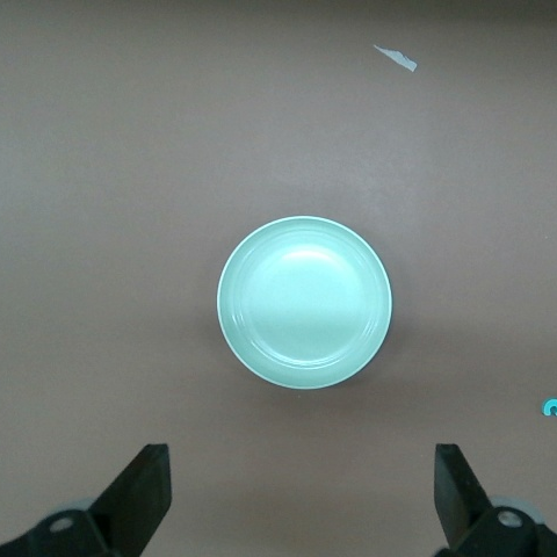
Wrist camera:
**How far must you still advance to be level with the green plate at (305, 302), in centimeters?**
Roughly 36.4 centimeters.

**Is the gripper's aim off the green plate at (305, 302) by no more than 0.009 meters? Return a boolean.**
false

